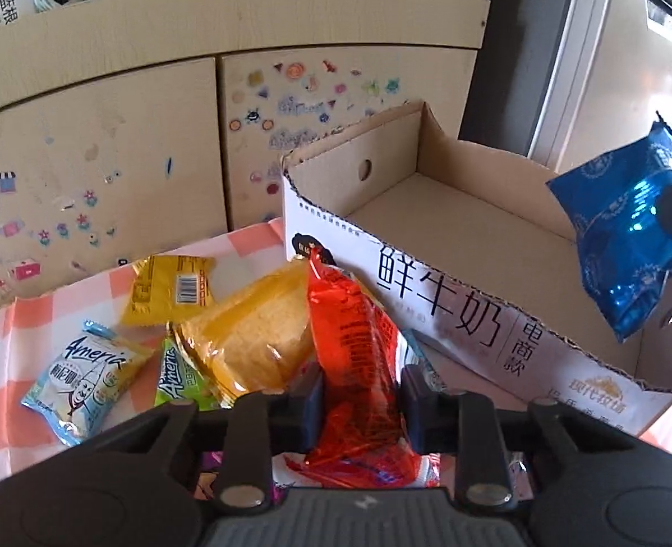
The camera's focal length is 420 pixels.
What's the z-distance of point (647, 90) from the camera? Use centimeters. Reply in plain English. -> The distance between the lens and point (647, 90) is 38.9 cm.
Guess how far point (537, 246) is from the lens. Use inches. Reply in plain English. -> In camera coordinates, point (537, 246) has a depth of 13.5 in.
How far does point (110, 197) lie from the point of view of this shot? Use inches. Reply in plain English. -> From the lens, point (110, 197) is about 11.5 in away.
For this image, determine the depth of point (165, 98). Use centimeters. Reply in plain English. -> Point (165, 98) has a depth from the camera of 26.8 cm.
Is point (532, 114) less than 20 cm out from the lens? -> No.
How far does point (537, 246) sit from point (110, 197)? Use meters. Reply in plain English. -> The real-world distance between point (110, 197) and point (537, 246) is approximately 0.362 m.
